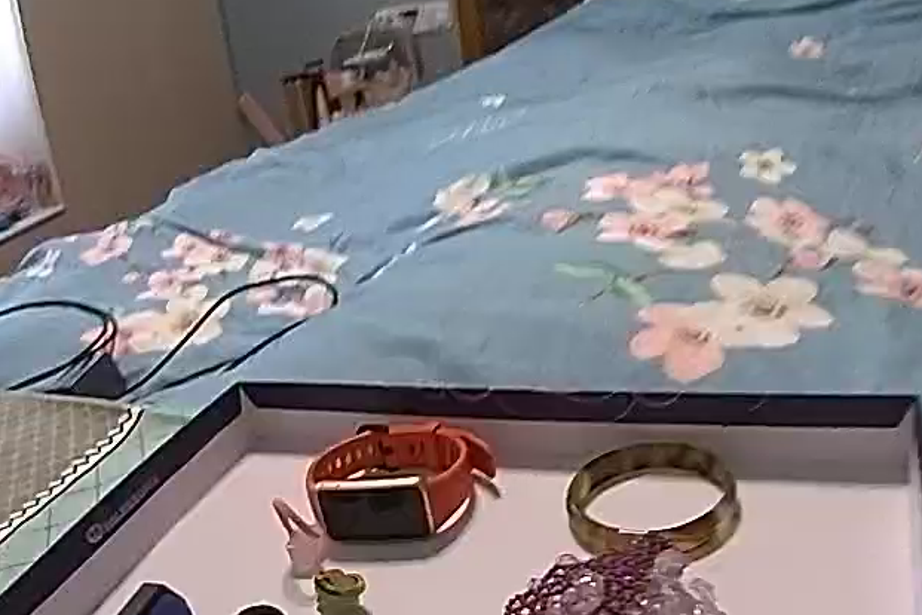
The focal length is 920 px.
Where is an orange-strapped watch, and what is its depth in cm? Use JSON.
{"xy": [410, 492], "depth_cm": 32.7}
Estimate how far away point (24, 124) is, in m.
2.265
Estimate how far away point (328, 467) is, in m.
0.368
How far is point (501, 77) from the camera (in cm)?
175.2
